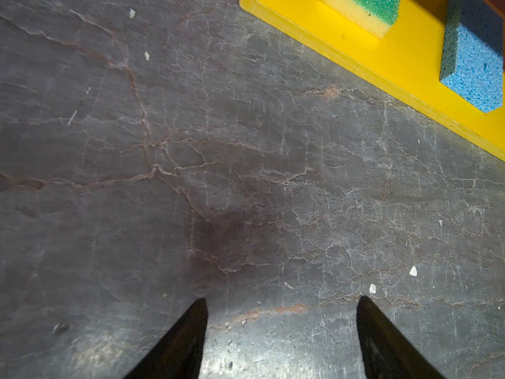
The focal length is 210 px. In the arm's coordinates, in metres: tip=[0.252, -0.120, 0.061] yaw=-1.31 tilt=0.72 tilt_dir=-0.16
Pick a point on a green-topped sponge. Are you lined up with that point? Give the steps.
Green-topped sponge: at (371, 13)
Going straight down, the gripper lands at: (252, 282)
Error right in the image ~ 0.093 m
Error up in the image ~ 0.205 m
Image right, in the arm's axes = (cos(yaw), sin(yaw)) = (cos(-1.31), sin(-1.31)) = (0.258, -0.966)
Image up, in the arm's axes = (-sin(yaw), cos(yaw)) = (0.966, 0.258)
Move = error right * image right + error up * image up = 0.093 * (0.258, -0.966) + 0.205 * (0.966, 0.258) = (0.222, -0.037) m
New position = tip + move = (0.252, -0.120) + (0.222, -0.037) = (0.474, -0.157) m
Length of the move = sqrt(0.222**2 + (-0.037)**2) = 0.225 m
Lined up (within 0.02 m)? 0.225 >= 0.02, so no
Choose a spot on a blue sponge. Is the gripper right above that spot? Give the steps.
Blue sponge: at (473, 59)
Going straight down, the gripper lands at: (252, 282)
Error right in the image ~ 0.226 m
Error up in the image ~ 0.198 m
Image right, in the arm's axes = (cos(yaw), sin(yaw)) = (cos(-1.31), sin(-1.31)) = (0.258, -0.966)
Image up, in the arm's axes = (-sin(yaw), cos(yaw)) = (0.966, 0.258)
Move = error right * image right + error up * image up = 0.226 * (0.258, -0.966) + 0.198 * (0.966, 0.258) = (0.250, -0.167) m
New position = tip + move = (0.252, -0.120) + (0.250, -0.167) = (0.502, -0.287) m
Length of the move = sqrt(0.250**2 + (-0.167)**2) = 0.301 m
Lined up (within 0.02 m)? 0.301 >= 0.02, so no
